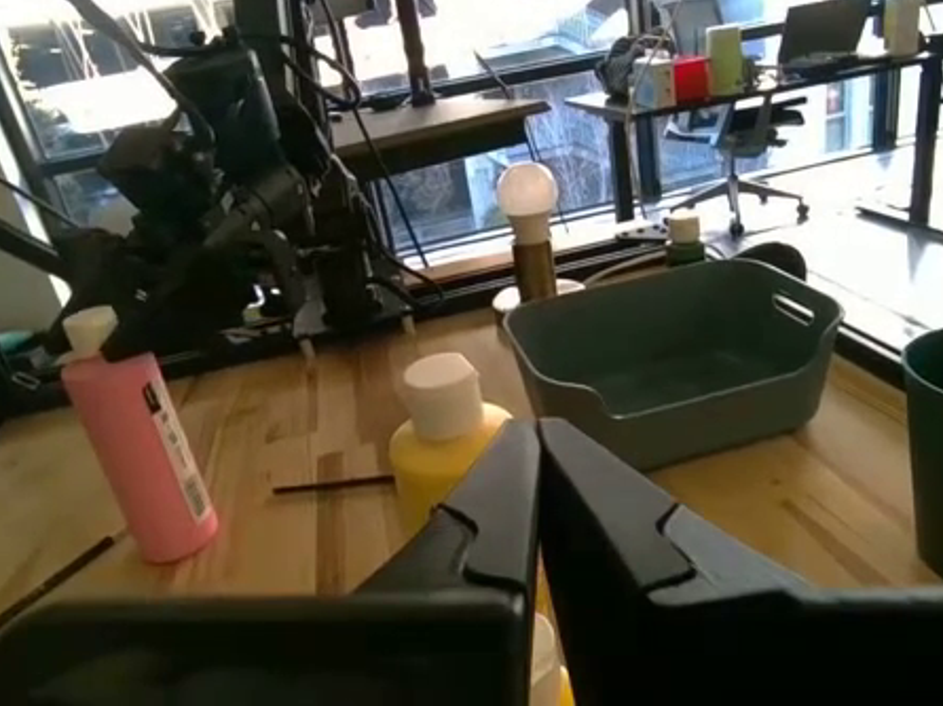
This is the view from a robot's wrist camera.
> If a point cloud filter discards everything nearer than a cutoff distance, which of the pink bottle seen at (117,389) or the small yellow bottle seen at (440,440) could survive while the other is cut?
The pink bottle
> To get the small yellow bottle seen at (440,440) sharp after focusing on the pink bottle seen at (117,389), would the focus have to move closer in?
Yes
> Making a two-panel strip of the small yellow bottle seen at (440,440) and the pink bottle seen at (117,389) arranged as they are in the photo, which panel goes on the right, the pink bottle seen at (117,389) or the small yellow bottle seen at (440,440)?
The small yellow bottle
